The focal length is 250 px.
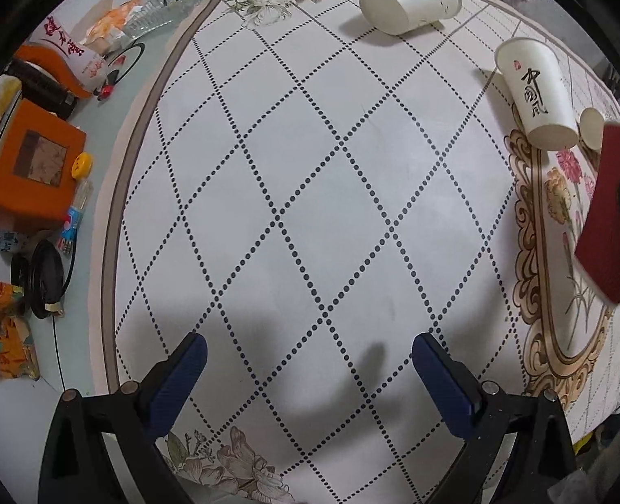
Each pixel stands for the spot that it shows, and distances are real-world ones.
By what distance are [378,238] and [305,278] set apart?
0.05 m

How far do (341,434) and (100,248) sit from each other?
0.24 meters

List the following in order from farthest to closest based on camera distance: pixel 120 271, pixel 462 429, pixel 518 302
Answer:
pixel 120 271, pixel 518 302, pixel 462 429

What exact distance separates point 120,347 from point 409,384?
218mm

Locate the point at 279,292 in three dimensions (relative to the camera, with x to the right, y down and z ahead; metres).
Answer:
(-0.018, 0.023, 0.144)

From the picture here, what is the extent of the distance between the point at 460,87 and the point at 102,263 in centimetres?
33.6

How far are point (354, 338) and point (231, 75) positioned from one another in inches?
8.70

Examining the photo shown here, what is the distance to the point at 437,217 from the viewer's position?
0.14 meters

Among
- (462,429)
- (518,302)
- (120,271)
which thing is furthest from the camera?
(120,271)

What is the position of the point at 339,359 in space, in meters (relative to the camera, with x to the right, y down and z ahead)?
(0.018, 0.063, 0.137)

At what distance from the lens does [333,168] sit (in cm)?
14.8

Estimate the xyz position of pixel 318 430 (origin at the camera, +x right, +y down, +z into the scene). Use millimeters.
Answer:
(6, 115, 133)

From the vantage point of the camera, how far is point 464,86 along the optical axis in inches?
5.78

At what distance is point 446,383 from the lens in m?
0.07

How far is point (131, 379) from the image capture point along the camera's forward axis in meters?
0.15

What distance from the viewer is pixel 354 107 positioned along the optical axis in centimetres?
15.2

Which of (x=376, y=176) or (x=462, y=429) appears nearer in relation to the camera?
(x=462, y=429)

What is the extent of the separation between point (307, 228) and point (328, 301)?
0.04m

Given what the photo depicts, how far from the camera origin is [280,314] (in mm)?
143

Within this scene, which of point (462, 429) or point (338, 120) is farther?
point (338, 120)

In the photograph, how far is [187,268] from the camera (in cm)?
15.1

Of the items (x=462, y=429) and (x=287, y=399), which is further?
(x=287, y=399)

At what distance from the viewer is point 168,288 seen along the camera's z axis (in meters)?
0.15
